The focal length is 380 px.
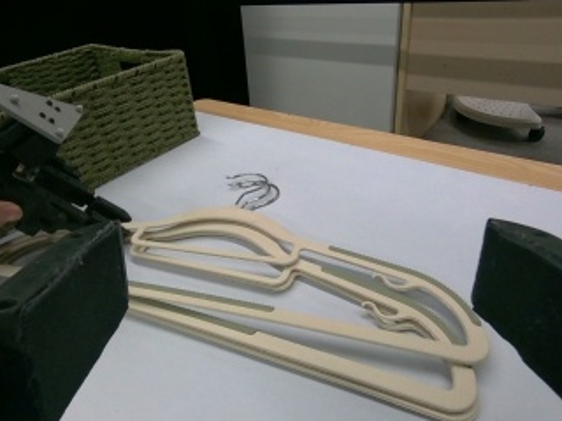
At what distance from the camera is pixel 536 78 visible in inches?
48.95

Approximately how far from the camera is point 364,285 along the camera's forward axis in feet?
0.96

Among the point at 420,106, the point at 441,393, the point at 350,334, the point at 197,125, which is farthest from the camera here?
the point at 420,106

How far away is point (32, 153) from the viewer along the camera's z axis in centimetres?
28.4

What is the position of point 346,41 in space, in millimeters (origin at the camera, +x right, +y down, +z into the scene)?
(251, -650, 1469)

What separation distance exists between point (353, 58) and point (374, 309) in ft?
4.59

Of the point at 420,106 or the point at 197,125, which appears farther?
the point at 420,106

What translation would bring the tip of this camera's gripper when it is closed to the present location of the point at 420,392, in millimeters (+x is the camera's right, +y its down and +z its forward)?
(77, 99, 111)

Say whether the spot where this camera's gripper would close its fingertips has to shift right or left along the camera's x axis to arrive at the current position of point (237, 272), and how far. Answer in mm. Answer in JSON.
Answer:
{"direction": "left", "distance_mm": 40}

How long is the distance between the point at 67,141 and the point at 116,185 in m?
0.08

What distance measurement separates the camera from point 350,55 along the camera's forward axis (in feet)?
4.89

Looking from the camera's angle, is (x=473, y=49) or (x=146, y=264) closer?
(x=146, y=264)

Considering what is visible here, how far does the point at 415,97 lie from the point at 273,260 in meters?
1.49

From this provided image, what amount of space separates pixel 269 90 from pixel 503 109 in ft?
3.44

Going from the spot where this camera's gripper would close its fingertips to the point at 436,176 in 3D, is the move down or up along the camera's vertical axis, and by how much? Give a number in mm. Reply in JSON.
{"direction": "up", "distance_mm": 44}

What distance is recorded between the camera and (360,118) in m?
1.61

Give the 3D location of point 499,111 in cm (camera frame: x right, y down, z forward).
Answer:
(97.0, -44.1, 172.9)

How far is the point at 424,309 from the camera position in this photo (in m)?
0.27

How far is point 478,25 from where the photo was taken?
4.123ft

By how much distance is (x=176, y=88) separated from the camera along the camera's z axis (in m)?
0.51

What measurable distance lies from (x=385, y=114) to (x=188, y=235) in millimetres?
1357

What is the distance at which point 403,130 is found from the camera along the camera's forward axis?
1.60m

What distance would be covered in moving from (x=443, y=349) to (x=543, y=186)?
0.908 feet

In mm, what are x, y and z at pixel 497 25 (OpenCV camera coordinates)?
(684, -586, 1227)

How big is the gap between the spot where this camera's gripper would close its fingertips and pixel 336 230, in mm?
250

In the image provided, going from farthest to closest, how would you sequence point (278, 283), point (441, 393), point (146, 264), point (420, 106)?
point (420, 106), point (146, 264), point (278, 283), point (441, 393)

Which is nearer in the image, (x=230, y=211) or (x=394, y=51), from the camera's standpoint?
(x=230, y=211)
